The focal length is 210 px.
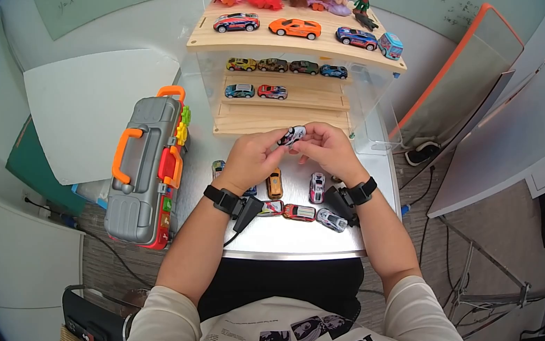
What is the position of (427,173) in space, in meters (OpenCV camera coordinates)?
(1.170, 0.031, 1.312)

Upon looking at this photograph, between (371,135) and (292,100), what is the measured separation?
22.6cm

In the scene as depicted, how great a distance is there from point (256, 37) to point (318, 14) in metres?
0.14

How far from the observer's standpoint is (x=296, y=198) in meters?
0.43

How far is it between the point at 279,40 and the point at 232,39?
2.53 inches

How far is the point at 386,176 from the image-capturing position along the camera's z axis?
0.47 meters

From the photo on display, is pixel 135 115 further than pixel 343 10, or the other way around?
pixel 135 115

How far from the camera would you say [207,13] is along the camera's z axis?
27.2 centimetres

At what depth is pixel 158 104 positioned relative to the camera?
1.101 ft

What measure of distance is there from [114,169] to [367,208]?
43.3 cm

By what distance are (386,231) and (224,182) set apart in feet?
1.00

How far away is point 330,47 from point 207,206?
31.0 cm

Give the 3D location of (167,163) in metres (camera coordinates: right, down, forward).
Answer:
(-0.174, -0.010, 0.324)

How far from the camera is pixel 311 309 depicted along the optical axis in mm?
336

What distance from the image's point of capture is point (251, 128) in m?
0.47

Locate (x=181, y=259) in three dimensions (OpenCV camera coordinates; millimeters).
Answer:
(-147, 144, 302)

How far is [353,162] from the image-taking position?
1.166 ft

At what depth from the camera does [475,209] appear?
1.24 m

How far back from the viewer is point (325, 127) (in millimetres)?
369
